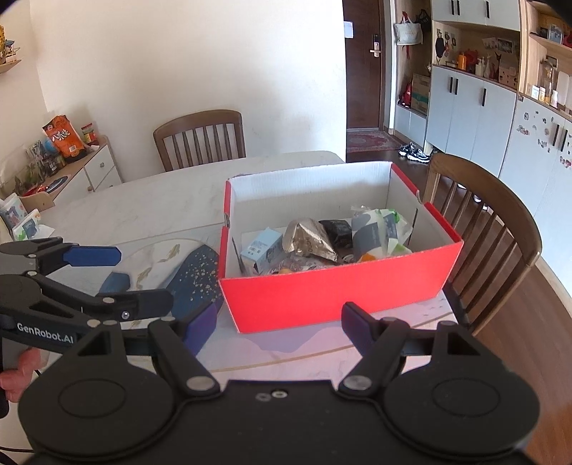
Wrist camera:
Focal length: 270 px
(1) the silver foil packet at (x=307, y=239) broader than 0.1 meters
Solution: nope
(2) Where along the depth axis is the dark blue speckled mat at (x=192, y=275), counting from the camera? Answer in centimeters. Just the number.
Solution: 40.7
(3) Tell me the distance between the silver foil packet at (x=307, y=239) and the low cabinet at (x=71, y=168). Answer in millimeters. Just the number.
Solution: 1174
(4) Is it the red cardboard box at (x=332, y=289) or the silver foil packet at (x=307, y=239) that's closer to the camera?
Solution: red cardboard box
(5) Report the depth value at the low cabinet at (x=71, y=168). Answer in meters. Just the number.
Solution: 0.901
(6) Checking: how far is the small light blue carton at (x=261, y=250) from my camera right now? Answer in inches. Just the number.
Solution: 15.2
